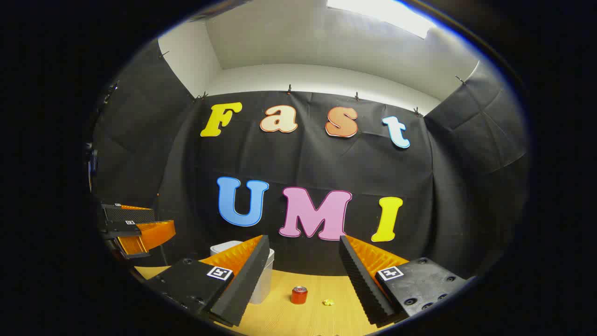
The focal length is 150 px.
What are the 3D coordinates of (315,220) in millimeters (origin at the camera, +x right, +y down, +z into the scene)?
(80, 286, 726)

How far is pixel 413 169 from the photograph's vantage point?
0.78 m

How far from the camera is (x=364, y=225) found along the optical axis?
28.12 inches

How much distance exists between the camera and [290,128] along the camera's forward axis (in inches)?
34.93

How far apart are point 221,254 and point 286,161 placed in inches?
28.97

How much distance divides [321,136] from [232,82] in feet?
6.03

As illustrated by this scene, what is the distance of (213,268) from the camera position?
0.209 ft

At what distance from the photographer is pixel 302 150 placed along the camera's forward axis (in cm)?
83.1

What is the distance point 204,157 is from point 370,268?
3.314 feet

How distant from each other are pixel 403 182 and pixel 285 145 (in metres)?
0.77

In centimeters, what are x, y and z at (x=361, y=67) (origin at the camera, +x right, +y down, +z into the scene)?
(98.8, -190.9, 168.4)

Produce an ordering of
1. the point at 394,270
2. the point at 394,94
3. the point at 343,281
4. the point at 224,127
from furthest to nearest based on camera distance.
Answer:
the point at 394,94
the point at 224,127
the point at 343,281
the point at 394,270

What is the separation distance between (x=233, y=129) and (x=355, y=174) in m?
0.80

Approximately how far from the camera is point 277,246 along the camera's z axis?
0.72 m

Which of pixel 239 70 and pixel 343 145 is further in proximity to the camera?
pixel 239 70

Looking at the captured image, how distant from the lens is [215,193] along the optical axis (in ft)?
2.53

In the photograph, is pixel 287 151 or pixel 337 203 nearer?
pixel 337 203

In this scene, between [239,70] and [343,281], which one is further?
[239,70]

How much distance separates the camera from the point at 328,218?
0.73 m

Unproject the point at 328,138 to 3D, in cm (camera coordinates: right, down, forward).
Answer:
(16.7, -22.5, 85.3)

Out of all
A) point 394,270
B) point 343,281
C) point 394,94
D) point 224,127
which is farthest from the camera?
point 394,94

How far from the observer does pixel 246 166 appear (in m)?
0.81

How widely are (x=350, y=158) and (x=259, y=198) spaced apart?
55.7cm
